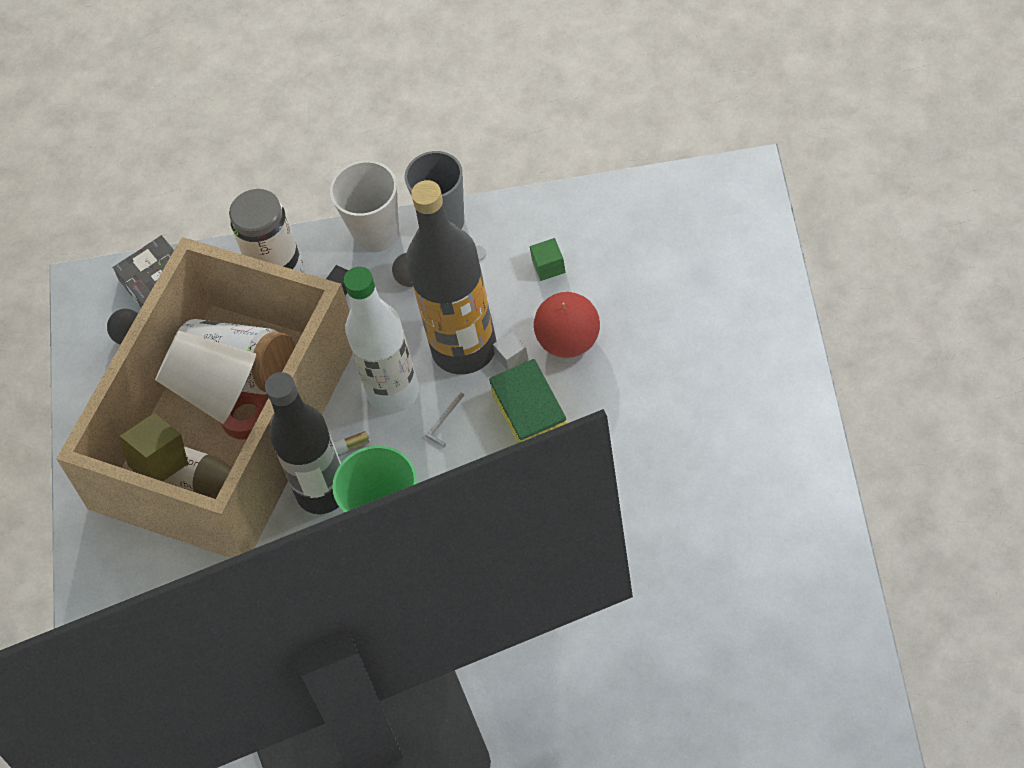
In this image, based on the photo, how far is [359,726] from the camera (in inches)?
80.67

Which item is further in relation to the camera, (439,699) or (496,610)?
(439,699)

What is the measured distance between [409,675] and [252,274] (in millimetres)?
537

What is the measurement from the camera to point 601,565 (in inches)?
79.72

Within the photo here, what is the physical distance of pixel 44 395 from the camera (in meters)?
3.554

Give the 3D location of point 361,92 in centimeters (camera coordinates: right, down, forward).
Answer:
(-27.2, -52.7, 380.9)

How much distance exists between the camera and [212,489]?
7.572 feet

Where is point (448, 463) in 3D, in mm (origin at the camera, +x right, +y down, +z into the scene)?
(-70, 88, 2329)

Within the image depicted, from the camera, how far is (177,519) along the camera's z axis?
225.9 cm

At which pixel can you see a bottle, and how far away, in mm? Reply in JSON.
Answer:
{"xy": [302, 446], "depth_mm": 2190}

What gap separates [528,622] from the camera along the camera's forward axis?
206.7cm

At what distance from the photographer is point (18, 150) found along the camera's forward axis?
150.70 inches

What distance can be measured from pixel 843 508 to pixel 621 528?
1.214 feet

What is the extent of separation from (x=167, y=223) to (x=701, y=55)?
39.14 inches

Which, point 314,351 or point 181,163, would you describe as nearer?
point 314,351

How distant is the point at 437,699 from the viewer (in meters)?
2.178

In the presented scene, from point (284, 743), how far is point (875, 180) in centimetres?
180.4

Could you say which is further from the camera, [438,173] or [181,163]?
[181,163]

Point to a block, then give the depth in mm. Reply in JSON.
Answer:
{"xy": [547, 259], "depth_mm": 2414}
